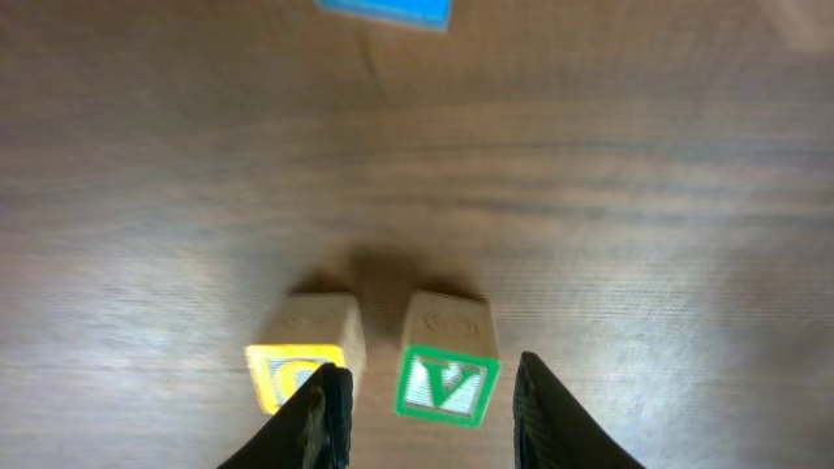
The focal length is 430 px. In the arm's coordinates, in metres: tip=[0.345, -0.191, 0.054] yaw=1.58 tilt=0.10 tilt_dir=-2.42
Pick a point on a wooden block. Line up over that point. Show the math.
Wooden block: at (450, 369)
Where the gripper would land: (426, 267)
Offset right in the image ≈ 0.010 m
Offset up in the image ≈ -0.020 m
Image right, in the arm's axes = (cos(yaw), sin(yaw)) = (cos(1.58), sin(1.58)) = (-0.009, 1.000)
Image up, in the arm's axes = (-sin(yaw), cos(yaw)) = (-1.000, -0.009)
Move = offset right × image right + offset up × image up = 0.010 × (-0.009, 1.000) + (-0.020) × (-1.000, -0.009) = (0.020, 0.010) m
New position = tip + move = (0.345, -0.191) + (0.020, 0.010) = (0.365, -0.181) m
Length of the move = √(0.020² + 0.010²) = 0.022 m
Lined up to begin with (within 0.02 m)? 0.022 ≥ 0.02, so no
